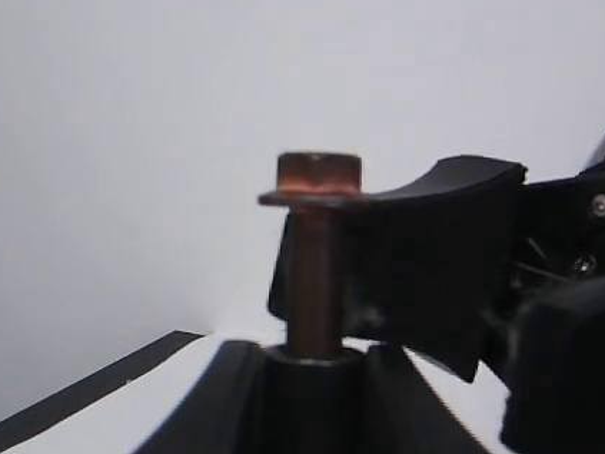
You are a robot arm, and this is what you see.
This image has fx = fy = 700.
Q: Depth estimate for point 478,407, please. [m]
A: It's 0.721 m away.
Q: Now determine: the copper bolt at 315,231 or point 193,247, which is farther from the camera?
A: Point 193,247, it's more distant.
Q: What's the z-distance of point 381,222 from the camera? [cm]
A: Approximately 13.5 cm.
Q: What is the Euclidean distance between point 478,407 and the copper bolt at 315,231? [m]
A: About 0.657 m apart.
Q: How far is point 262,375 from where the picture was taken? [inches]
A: It's roughly 4.4 in from the lens.
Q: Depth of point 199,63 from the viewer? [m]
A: Estimated at 0.849 m.
